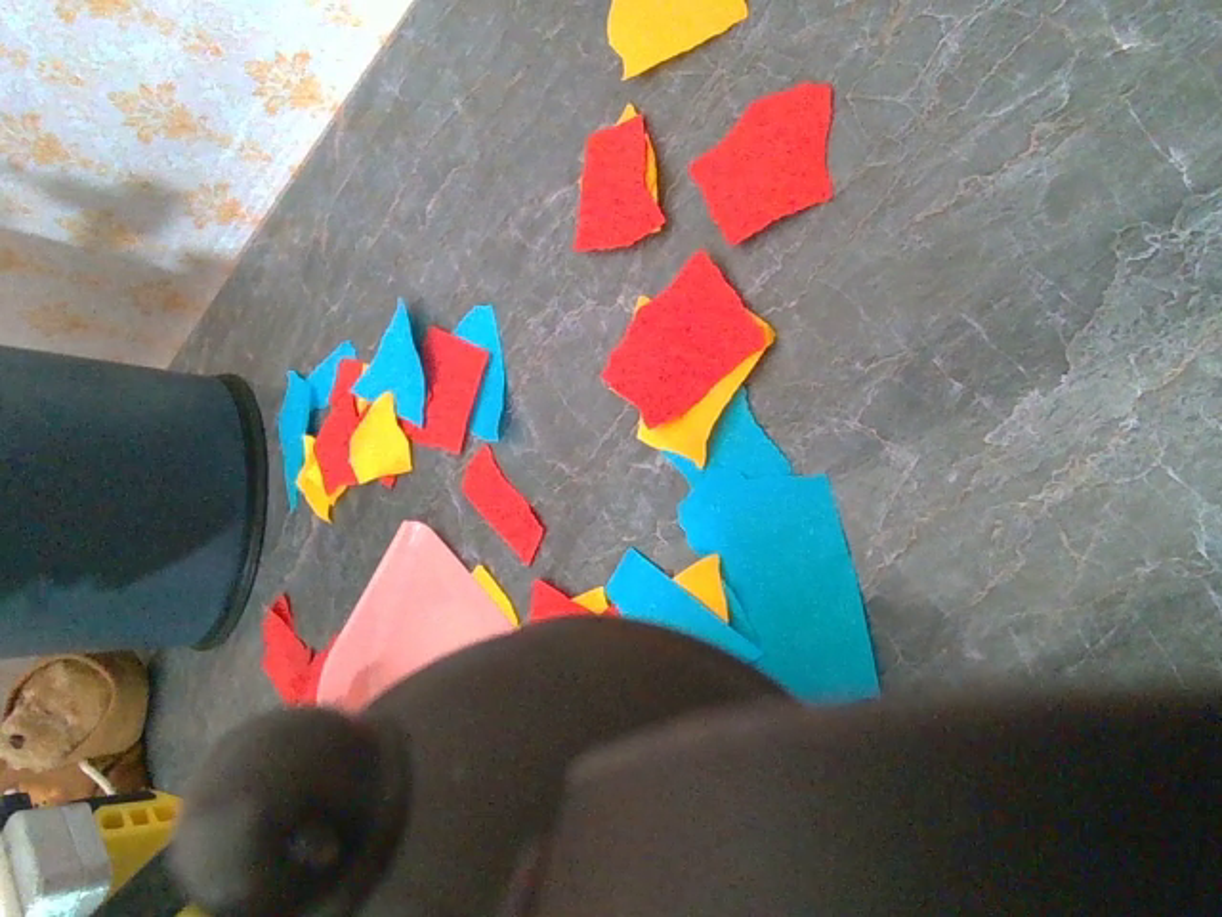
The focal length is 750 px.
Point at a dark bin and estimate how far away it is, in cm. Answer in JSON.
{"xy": [115, 497], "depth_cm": 49.3}
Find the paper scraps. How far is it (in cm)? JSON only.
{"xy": [690, 344], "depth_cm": 29.3}
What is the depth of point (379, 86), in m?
0.507
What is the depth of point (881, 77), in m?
0.255
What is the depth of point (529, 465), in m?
0.358
